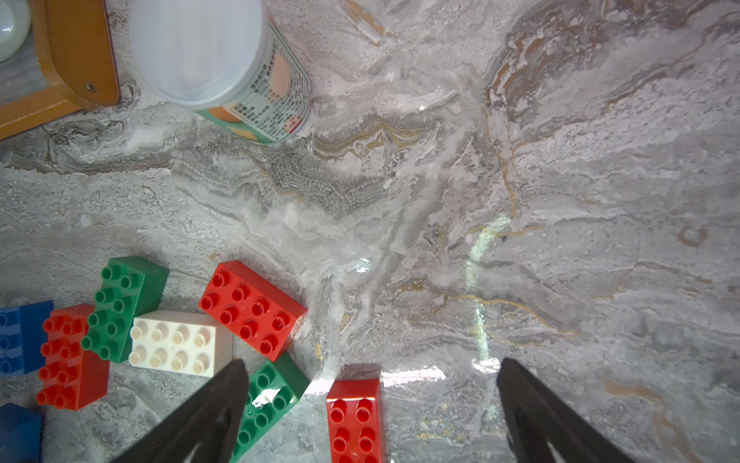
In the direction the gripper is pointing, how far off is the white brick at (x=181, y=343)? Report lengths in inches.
It's 2.3 in.
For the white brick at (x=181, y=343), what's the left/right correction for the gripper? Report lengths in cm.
12.6 cm to the left or so.
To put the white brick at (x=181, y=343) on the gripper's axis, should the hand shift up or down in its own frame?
You'd move down.
